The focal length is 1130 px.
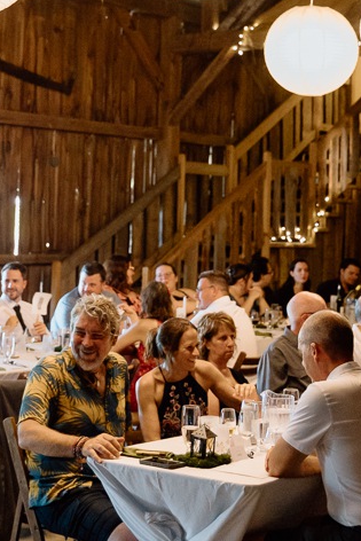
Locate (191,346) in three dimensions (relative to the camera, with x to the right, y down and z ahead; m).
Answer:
(0.05, 0.32, 4.82)

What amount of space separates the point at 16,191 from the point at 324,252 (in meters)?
3.65

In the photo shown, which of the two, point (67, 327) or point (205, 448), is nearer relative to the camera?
point (205, 448)

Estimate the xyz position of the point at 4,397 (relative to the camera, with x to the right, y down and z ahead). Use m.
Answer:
(-0.84, 0.60, 5.50)

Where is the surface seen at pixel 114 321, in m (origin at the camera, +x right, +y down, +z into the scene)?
(-0.26, 0.20, 4.51)

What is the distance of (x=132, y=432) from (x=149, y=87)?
7.39 meters

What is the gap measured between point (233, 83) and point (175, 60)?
3.27 feet

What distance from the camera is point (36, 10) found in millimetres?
10683

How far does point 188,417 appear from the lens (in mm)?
4379

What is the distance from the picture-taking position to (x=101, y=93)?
37.6 ft

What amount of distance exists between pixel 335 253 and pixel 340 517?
8893 millimetres

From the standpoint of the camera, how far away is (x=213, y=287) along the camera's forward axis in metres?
7.13

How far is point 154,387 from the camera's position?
4901mm

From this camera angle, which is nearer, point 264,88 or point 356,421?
point 356,421

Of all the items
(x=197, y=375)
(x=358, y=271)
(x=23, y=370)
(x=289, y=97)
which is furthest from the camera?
(x=289, y=97)

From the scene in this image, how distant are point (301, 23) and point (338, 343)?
288cm

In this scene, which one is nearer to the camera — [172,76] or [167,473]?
[167,473]

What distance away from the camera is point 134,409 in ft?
19.2

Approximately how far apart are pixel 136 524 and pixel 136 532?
0.11 feet

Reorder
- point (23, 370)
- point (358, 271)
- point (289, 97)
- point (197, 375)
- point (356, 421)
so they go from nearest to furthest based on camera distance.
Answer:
point (356, 421) → point (197, 375) → point (23, 370) → point (358, 271) → point (289, 97)

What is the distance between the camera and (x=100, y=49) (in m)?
11.4

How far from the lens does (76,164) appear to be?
1123 centimetres

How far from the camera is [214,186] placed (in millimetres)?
12655
